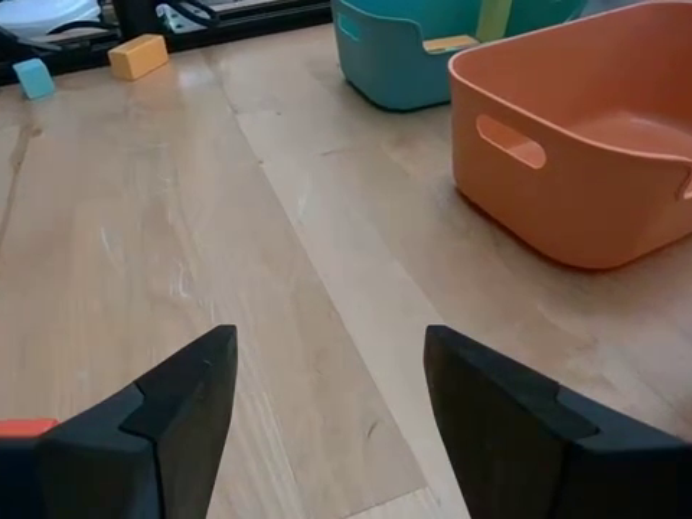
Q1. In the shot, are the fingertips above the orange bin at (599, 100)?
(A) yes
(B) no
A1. (B) no

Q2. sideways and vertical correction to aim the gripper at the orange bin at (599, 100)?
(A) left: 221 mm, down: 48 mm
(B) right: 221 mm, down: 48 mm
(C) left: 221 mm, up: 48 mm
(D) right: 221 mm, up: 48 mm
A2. (D) right: 221 mm, up: 48 mm

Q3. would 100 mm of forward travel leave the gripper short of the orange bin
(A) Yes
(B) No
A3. (A) Yes

